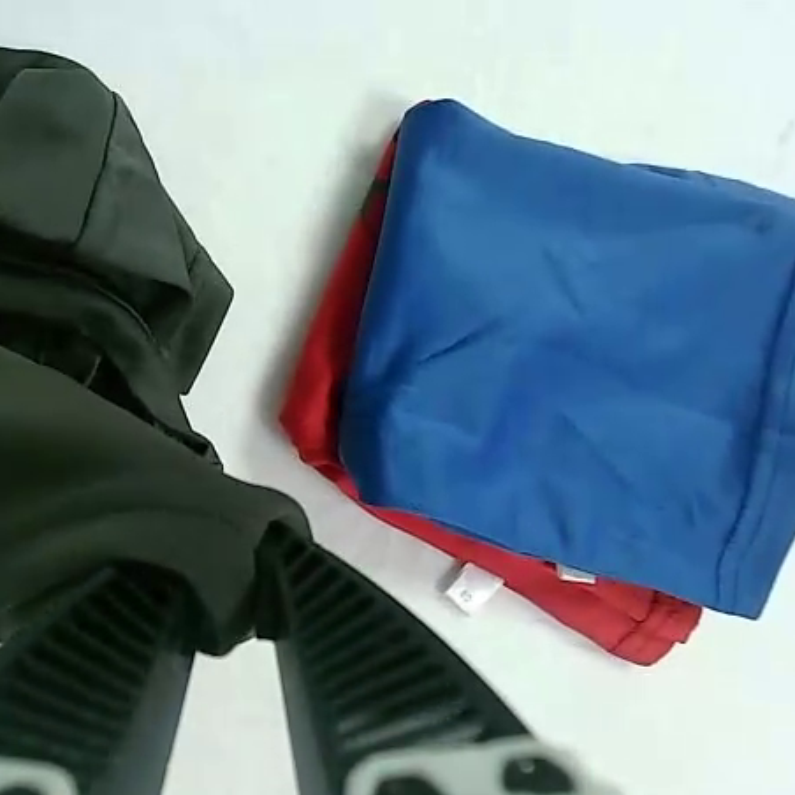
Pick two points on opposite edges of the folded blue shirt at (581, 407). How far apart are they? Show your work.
Physical span ~ 13.7 cm
Edge pixels: (540, 556), (648, 168)
Span in pixels = sqrt((648 - 540)**2 + (556 - 168)**2) = 403 px
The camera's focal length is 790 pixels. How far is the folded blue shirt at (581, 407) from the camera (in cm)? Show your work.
Depth = focal length * physical span / span in pixels = 790 * 13.7 / 403 = 26.9 cm
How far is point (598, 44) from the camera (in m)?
0.312
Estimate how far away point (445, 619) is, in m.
0.282
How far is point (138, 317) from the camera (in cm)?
22.7
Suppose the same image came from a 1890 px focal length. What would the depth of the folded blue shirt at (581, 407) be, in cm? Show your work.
Depth = focal length * physical span / span in pixels = 1890 * 13.7 / 403 = 64.3 cm
